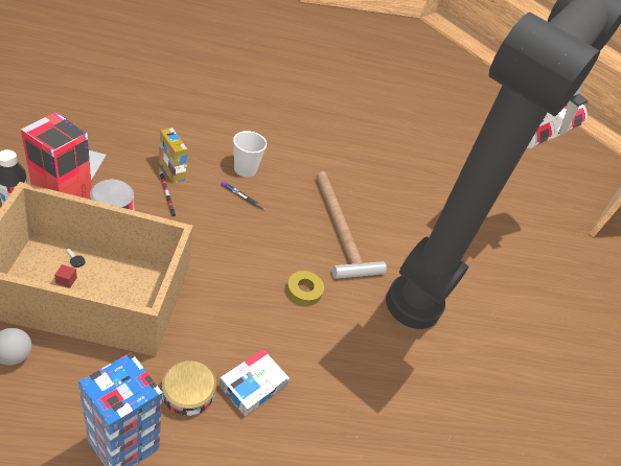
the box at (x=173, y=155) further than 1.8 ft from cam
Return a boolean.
True
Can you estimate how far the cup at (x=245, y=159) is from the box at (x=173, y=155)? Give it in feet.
0.5
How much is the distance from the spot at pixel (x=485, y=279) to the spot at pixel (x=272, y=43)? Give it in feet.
3.1
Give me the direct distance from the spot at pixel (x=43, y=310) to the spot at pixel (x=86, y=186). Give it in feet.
0.9
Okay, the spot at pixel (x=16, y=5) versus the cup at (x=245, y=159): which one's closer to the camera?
cup at (x=245, y=159)
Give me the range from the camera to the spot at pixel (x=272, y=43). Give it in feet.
5.7
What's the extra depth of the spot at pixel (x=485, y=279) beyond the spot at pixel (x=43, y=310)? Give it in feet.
1.1
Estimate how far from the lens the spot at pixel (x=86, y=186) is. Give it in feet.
3.6
